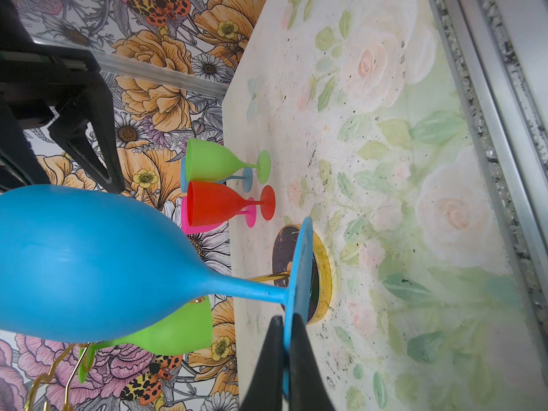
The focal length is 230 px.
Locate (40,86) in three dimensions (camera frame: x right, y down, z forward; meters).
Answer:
(-0.151, -0.072, 0.157)

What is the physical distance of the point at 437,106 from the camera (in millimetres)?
209

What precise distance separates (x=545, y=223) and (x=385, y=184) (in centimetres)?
12.9

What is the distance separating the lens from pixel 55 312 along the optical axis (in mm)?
108

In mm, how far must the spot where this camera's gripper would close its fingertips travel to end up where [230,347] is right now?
759

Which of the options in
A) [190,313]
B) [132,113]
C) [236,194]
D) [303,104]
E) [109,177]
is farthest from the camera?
[132,113]

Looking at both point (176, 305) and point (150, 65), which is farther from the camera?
point (150, 65)

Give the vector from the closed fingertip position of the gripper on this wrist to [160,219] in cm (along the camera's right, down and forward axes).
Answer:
(-6.6, -4.1, 3.4)

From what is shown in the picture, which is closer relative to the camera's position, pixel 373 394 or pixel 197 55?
pixel 373 394

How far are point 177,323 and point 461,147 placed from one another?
41.9 cm

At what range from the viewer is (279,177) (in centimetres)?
48.3

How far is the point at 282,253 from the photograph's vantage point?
43.0 centimetres

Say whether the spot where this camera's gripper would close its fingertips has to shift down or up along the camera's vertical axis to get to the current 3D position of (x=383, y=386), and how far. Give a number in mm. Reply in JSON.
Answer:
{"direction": "down", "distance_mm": 146}

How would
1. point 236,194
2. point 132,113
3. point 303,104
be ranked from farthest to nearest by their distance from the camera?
point 132,113, point 236,194, point 303,104

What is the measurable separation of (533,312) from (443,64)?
0.662 ft

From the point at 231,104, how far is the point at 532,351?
0.82 m

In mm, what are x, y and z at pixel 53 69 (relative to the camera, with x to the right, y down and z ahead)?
(-148, -86, 162)

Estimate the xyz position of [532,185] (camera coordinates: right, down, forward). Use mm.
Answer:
(185, -13, 154)

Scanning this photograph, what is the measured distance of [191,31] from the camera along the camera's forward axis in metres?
0.69

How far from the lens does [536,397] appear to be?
156 millimetres

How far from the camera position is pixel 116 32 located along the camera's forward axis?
67.2 centimetres

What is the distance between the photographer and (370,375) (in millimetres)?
282

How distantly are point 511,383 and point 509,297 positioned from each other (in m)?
0.06

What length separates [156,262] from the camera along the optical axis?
116 millimetres

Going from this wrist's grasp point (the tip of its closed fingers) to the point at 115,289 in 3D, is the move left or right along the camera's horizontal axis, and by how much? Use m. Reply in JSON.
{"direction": "left", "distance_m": 0.076}

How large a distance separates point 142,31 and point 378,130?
0.76 metres
